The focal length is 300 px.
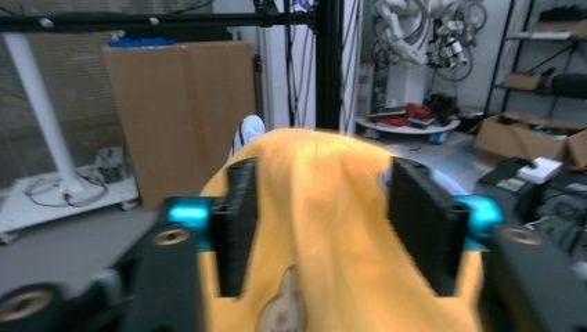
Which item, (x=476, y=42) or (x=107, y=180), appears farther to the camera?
(x=476, y=42)

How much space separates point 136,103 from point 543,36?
2.817 m

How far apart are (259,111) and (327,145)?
183.3 centimetres

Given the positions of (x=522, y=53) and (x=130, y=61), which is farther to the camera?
(x=522, y=53)

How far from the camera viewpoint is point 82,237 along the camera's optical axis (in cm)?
170.9

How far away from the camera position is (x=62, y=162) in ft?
6.078

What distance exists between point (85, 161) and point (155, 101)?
940mm

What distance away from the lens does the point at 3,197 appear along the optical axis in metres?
1.939

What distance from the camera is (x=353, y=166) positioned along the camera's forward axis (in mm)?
135

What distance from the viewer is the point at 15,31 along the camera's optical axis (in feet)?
2.417

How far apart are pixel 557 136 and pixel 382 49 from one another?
1.447 metres

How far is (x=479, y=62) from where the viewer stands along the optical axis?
267.8 cm

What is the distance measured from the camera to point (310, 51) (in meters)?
1.249

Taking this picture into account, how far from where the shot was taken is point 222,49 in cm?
168.3

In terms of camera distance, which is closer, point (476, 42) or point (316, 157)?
point (316, 157)

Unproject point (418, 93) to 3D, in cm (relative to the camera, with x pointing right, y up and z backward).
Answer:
(115.9, 66.7, -277.9)

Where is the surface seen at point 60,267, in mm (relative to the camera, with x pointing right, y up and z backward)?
(-1178, -518, -1506)

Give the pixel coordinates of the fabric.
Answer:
(326, 208)
